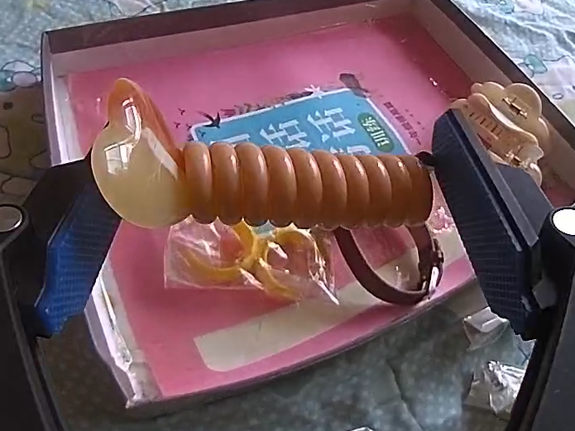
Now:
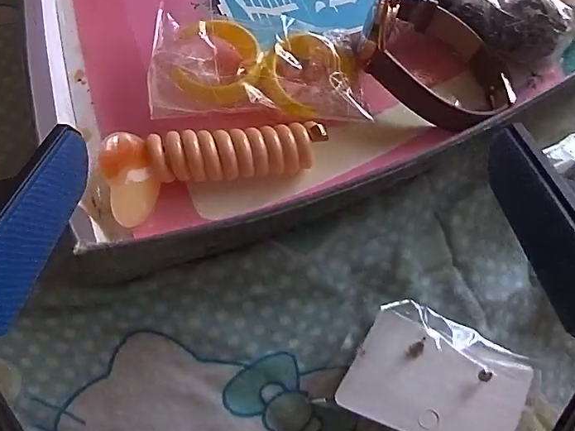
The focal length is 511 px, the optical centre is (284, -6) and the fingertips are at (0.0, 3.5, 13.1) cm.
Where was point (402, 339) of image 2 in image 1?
out of view
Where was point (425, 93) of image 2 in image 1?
[381, 281]
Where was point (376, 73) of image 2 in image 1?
[344, 252]
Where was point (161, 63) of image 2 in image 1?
[175, 242]
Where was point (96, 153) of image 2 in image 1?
[122, 318]
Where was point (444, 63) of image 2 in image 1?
[397, 246]
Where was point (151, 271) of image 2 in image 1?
[173, 410]
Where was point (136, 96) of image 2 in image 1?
[152, 268]
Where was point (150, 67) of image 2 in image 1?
[166, 244]
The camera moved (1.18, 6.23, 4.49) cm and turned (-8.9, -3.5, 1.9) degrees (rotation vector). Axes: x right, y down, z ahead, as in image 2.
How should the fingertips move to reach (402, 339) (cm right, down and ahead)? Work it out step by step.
In image 1: out of view, so can't triangulate
Depth ≈ 13.9 cm
Right of the camera ≈ 4.0 cm
Down from the camera ≈ 11.6 cm
From the fingertips = (right, down, depth) - fingertips = (4.0, 11.6, 13.9) - (0.0, 3.5, 13.1) = (4.0, 8.1, 0.8) cm
Is that point where the fingertips would close? no
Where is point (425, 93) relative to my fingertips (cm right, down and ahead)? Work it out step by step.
In image 1: (381, 281)
Lens distortion: too large to triangulate
Depth ≈ 18.8 cm
Right of the camera ≈ 5.4 cm
Down from the camera ≈ 3.8 cm
From the fingertips = (right, down, depth) - fingertips = (5.4, 3.8, 18.8) - (0.0, 3.5, 13.1) = (5.4, 0.3, 5.7) cm
Is that point where the fingertips would close? no
